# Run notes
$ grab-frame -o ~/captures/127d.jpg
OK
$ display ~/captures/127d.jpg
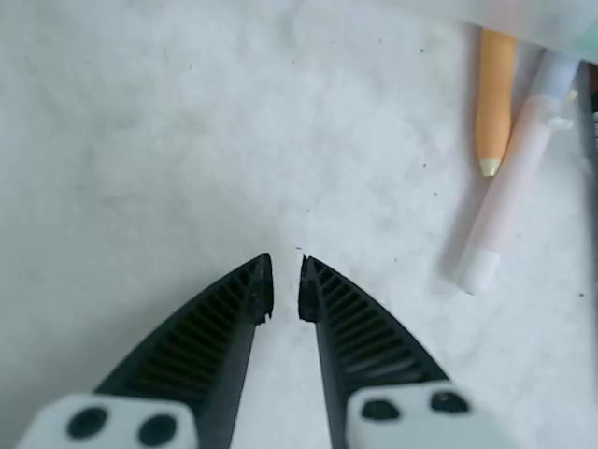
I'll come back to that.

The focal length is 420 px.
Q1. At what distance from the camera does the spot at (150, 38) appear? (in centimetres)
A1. 16.2 cm

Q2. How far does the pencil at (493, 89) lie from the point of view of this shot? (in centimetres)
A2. 18.3 cm

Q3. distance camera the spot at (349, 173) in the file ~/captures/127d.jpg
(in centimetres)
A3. 17.5 cm

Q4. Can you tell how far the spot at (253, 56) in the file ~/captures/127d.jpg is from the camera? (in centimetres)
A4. 16.9 cm

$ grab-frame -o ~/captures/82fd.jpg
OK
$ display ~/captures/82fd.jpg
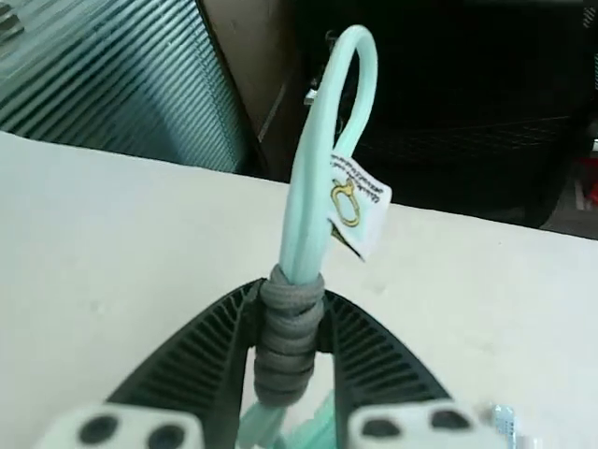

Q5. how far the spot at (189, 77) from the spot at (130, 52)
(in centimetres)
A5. 23.0 cm

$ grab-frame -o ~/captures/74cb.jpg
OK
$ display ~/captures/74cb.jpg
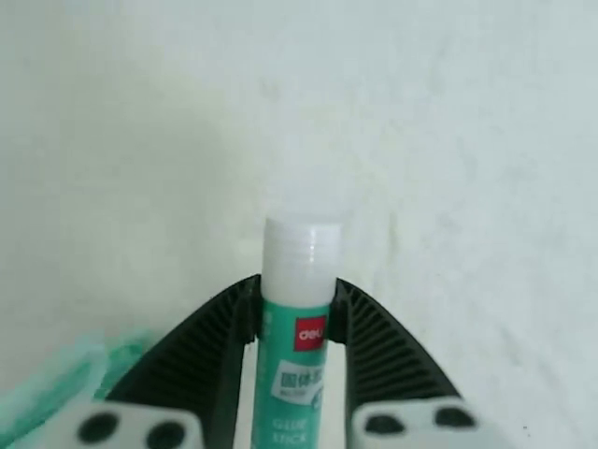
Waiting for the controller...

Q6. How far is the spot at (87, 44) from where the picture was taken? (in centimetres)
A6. 18.0 cm

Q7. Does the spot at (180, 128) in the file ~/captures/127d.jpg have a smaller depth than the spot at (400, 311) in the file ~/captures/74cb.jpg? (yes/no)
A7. yes

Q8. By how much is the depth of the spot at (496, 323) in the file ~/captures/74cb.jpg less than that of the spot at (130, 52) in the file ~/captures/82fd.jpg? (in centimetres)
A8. 76.3 cm

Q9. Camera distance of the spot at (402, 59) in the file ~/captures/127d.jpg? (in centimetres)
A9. 18.1 cm

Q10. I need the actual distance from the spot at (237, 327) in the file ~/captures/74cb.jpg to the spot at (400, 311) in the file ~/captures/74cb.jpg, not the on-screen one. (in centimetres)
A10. 11.0 cm

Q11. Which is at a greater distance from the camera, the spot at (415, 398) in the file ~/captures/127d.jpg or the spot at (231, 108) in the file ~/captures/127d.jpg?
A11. the spot at (231, 108) in the file ~/captures/127d.jpg

